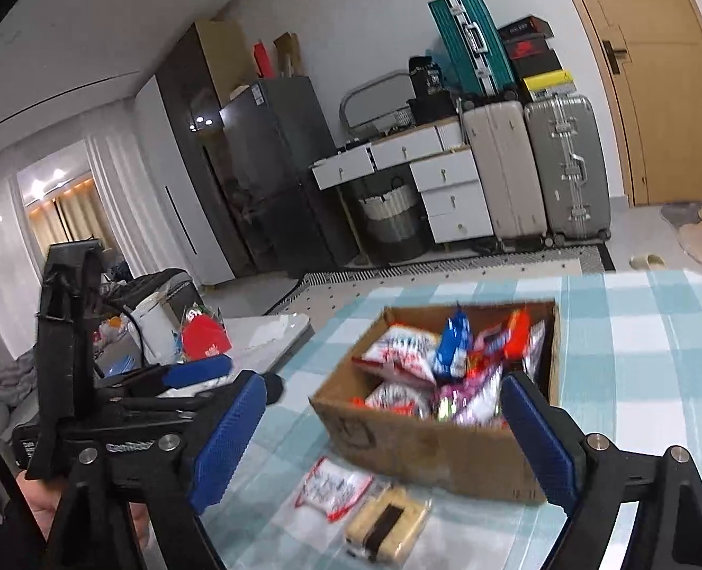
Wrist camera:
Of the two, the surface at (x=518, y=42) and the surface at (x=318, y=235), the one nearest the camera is the surface at (x=518, y=42).
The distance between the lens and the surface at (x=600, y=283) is 0.4 metres.
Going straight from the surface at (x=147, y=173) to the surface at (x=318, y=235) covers 2.4 metres.
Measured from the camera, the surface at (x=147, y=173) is 2.9 metres away.
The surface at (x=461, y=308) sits 0.3 metres from the camera.
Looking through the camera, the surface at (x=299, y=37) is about 2.0 metres away.
